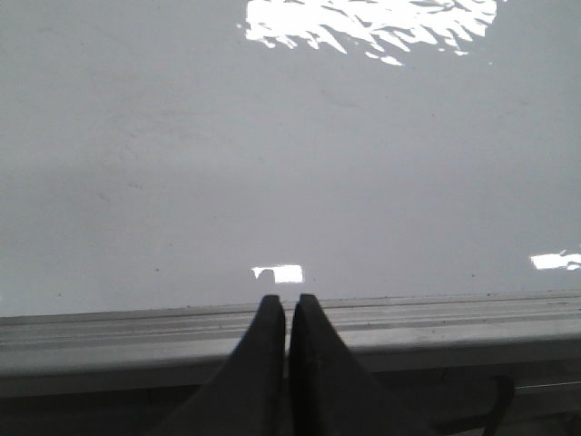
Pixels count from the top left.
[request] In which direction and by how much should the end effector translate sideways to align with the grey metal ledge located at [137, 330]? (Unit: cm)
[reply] 5.4 centimetres to the left to line up with the grey metal ledge located at [137, 330].
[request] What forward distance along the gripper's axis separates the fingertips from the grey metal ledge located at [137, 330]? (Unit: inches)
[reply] 1.5 inches more.
